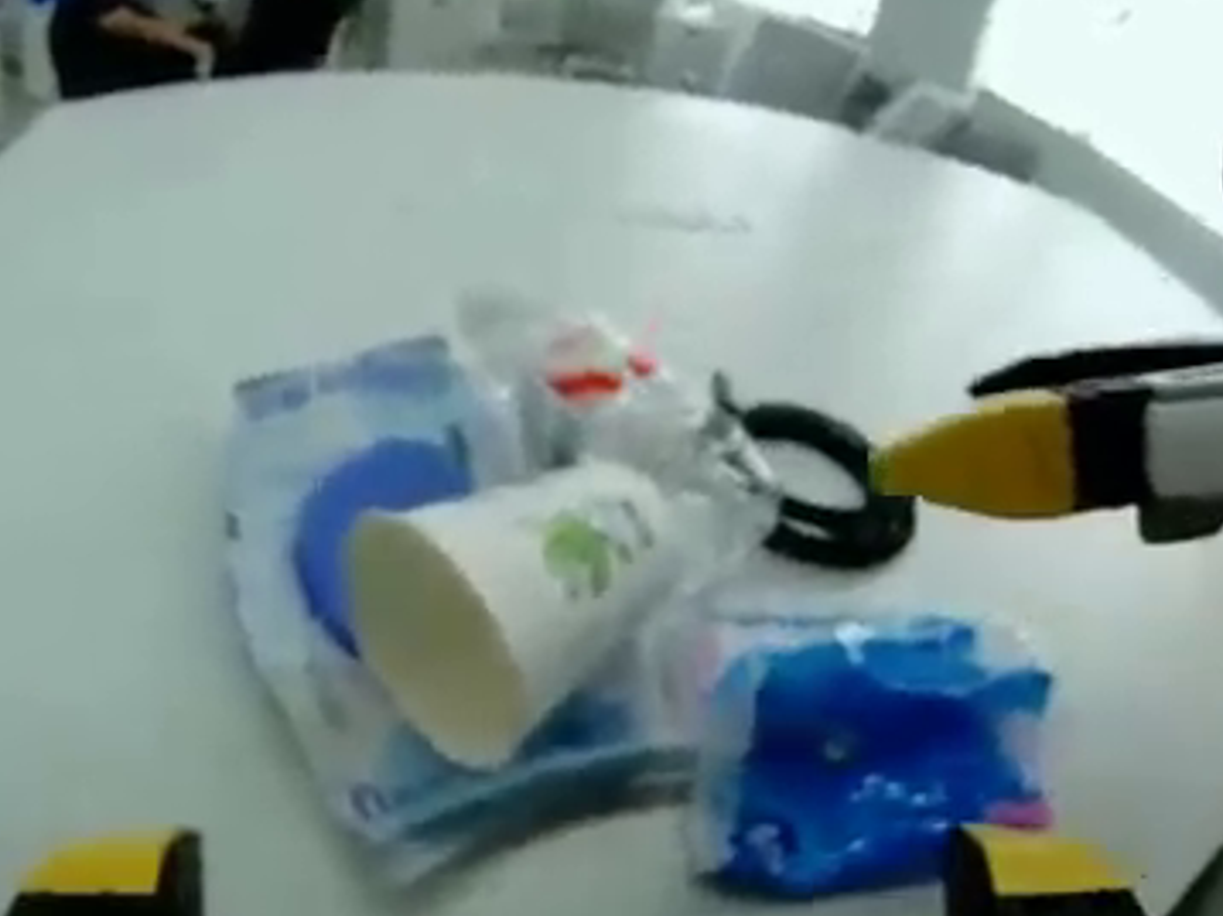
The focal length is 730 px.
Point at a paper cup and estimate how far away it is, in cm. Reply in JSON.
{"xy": [507, 606], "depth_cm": 16.0}
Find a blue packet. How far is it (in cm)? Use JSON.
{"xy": [869, 739], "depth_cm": 21.5}
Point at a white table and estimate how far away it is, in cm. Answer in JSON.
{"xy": [97, 316], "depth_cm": 33.8}
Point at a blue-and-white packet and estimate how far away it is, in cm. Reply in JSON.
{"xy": [302, 521], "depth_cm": 24.7}
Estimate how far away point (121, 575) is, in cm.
22.8
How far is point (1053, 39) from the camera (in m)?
1.707
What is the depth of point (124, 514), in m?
0.248
